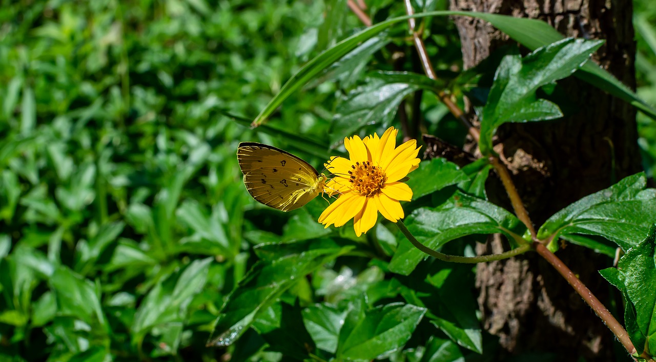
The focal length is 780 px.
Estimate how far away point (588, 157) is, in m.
0.251
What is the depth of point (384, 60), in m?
0.306
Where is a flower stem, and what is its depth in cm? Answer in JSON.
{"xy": [459, 258], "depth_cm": 19.1}
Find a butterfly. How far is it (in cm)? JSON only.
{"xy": [278, 176], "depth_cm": 20.5}
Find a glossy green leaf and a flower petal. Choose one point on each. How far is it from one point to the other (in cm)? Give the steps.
Glossy green leaf: pixel (264, 291), depth ≈ 23.2 cm
Flower petal: pixel (342, 209), depth ≈ 19.0 cm
Difference in the image plane ≈ 3.5 cm
Depth difference = 23.2 - 19.0 = 4.2 cm
Total distance = √(difference in the image plane² + depth difference²) = √(3.5² + 4.2²) = 5.5 cm
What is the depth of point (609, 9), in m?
0.243
